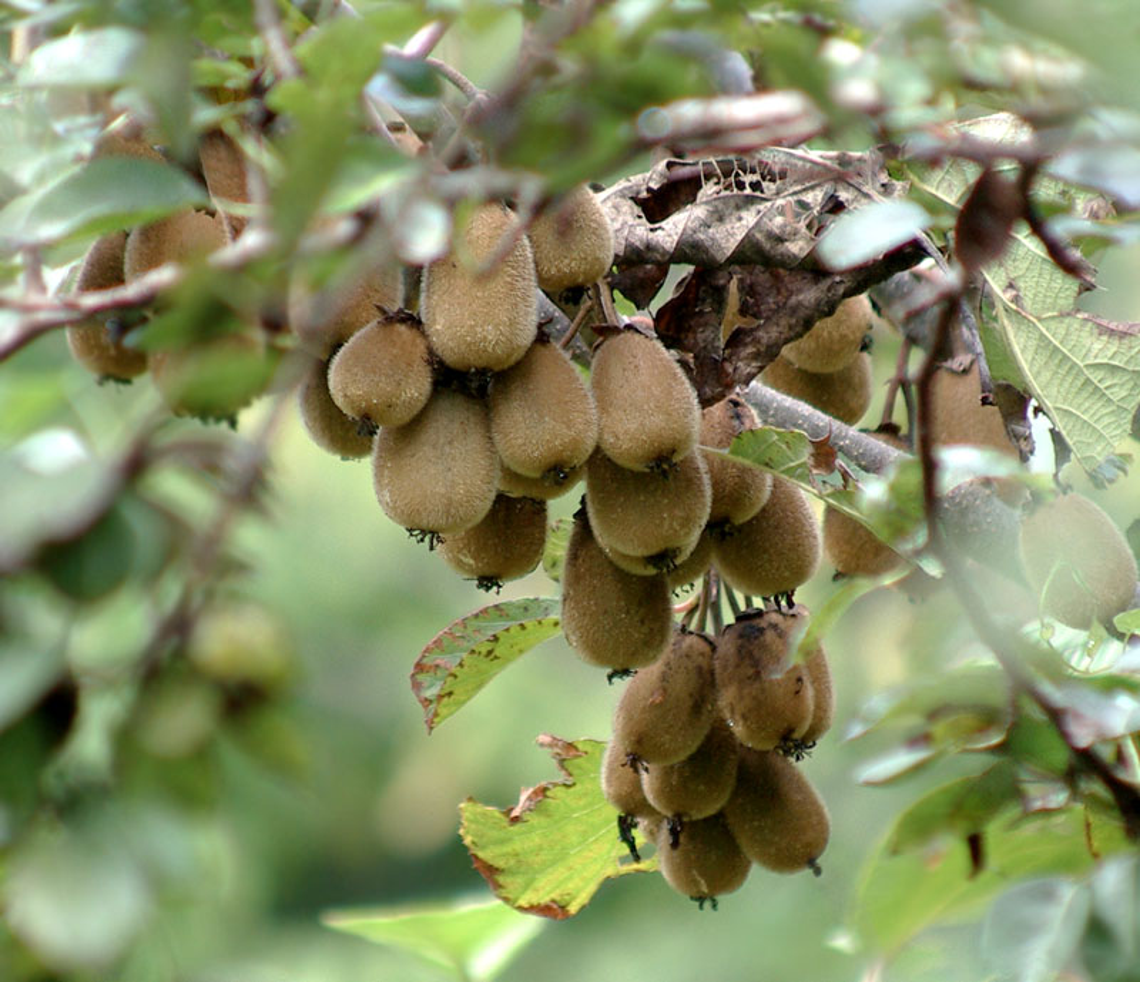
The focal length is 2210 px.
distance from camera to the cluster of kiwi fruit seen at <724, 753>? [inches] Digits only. 34.5
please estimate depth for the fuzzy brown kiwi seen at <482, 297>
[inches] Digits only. 29.6
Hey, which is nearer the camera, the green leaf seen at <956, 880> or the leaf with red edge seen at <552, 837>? green leaf
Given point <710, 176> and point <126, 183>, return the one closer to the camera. point <126, 183>
